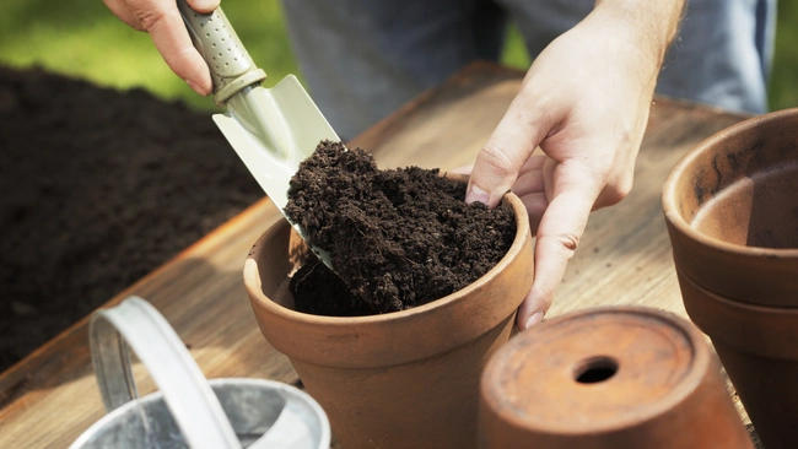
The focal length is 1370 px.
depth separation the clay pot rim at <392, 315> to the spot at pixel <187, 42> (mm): 132
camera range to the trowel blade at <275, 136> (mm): 787
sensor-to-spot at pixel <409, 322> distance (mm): 639
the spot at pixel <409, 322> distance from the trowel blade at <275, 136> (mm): 192
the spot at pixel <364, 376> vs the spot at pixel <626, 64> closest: spot at pixel <364, 376>
